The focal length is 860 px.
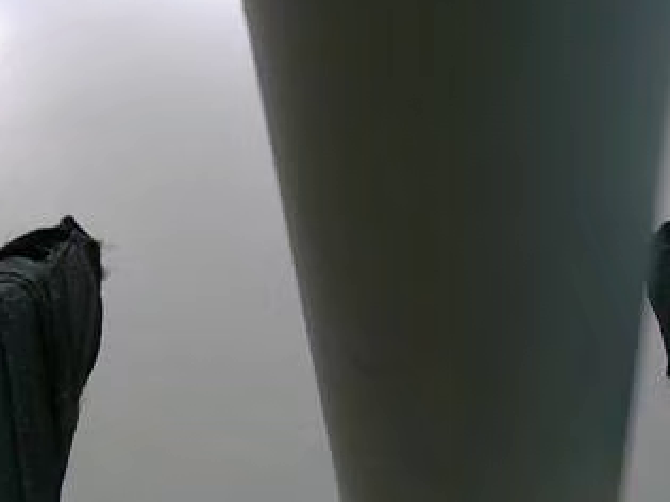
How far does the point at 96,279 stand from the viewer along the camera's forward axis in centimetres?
10.6

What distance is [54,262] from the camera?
0.090 meters

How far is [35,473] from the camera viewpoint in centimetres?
8.2

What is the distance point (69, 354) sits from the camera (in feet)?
0.305

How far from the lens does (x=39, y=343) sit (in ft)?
0.276

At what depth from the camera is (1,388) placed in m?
0.075

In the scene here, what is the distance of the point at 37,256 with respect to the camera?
0.308 ft

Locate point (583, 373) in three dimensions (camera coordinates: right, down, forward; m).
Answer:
(0.025, 0.012, 0.089)

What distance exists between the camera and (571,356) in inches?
3.48
